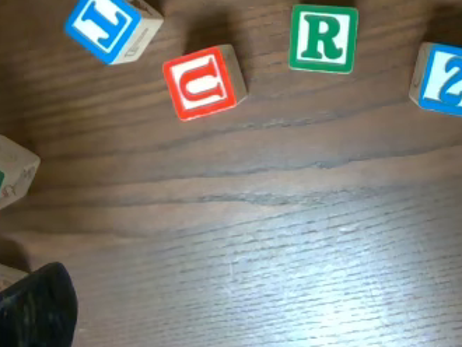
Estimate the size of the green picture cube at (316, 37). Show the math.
Physical size ~ 2.9 cm
Edges: (292, 36), (356, 41)
Size in the image = sqrt((356 - 292)**2 + (41 - 36)**2) = 64 px
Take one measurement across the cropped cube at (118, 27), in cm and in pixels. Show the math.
Physical size ~ 3.7 cm
Edges: (82, 0), (144, 47)
Size in the image = sqrt((144 - 82)**2 + (47 - 0)**2) = 78 px
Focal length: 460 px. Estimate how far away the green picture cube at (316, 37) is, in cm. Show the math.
Distance = focal length * physical size / size in the image = 460 * 2.9 / 64 = 20.8 cm
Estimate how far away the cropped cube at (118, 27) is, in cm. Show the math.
Distance = focal length * physical size / size in the image = 460 * 3.7 / 78 = 21.8 cm
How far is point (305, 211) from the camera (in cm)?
25.9
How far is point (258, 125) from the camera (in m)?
0.251
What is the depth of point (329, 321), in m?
0.271
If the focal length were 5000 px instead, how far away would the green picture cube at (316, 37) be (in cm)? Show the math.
Distance = focal length * physical size / size in the image = 5000 * 2.9 / 64 = 226.6 cm
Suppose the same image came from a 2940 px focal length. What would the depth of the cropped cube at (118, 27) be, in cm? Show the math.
Distance = focal length * physical size / size in the image = 2940 * 3.7 / 78 = 139.5 cm
